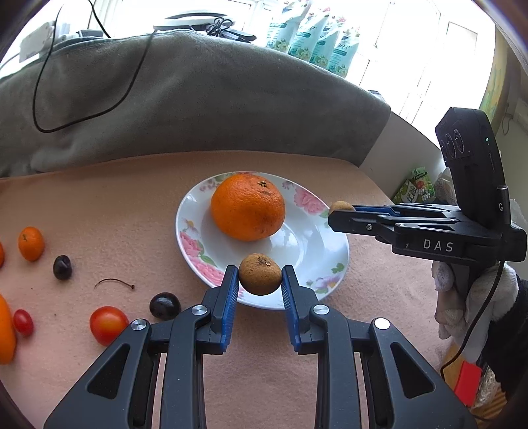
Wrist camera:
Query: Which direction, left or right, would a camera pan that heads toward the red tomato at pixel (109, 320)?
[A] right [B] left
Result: [B]
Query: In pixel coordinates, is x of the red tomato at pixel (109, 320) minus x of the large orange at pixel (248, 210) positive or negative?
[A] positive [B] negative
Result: [B]
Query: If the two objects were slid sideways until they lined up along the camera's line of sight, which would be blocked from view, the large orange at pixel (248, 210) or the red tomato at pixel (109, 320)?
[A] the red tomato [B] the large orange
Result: [B]
